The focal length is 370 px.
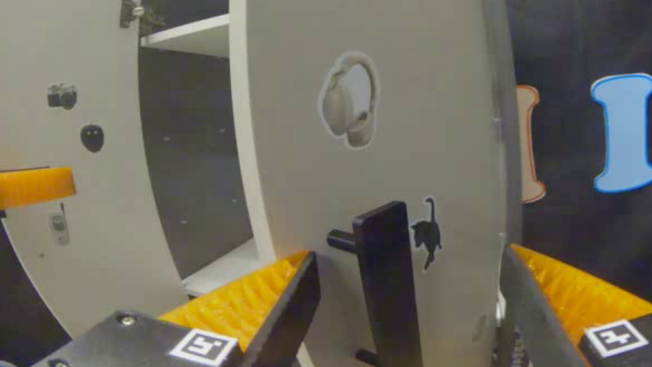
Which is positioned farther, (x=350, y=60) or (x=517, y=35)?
(x=517, y=35)

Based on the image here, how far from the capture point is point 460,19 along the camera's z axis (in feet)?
0.833

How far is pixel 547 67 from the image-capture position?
0.644 m

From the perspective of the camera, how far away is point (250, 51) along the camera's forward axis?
0.137 meters

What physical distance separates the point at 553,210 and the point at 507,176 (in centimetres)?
56.3

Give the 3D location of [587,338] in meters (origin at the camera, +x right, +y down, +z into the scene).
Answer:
(0.062, 0.052, 0.068)

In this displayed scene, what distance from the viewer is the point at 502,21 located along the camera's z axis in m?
0.277

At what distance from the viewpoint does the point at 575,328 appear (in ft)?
0.258

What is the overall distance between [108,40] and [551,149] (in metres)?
0.893

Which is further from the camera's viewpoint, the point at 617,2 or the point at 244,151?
the point at 617,2

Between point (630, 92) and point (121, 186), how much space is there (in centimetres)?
98.9

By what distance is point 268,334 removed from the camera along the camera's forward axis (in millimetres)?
101

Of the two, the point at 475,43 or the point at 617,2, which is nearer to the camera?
the point at 475,43

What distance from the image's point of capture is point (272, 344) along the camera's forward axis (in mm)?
102

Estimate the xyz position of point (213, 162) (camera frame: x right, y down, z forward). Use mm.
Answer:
(-220, -36, 677)

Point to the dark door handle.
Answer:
[390, 295]

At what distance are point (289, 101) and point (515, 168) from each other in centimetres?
26.1

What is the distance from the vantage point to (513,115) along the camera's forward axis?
0.993ft
